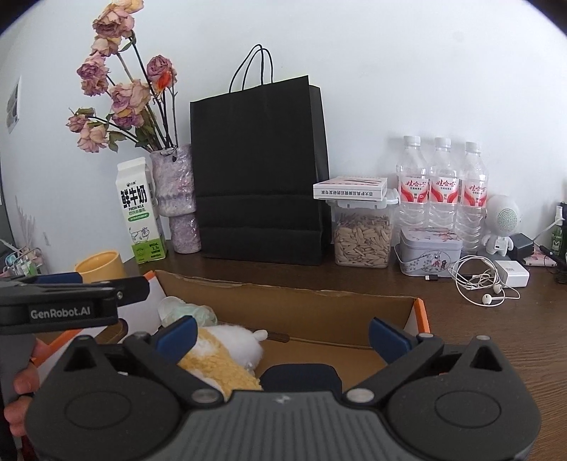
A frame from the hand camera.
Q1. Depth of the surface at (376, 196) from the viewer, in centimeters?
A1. I'd say 32.8cm.

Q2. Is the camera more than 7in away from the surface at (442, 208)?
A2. yes

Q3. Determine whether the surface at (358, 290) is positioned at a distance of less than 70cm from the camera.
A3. yes

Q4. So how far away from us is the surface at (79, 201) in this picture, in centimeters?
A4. Roughly 82.5cm from the viewpoint.

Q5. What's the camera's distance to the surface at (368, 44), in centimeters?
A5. Approximately 37.2cm.

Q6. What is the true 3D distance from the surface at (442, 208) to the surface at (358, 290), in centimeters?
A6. Looks like 23.0cm.

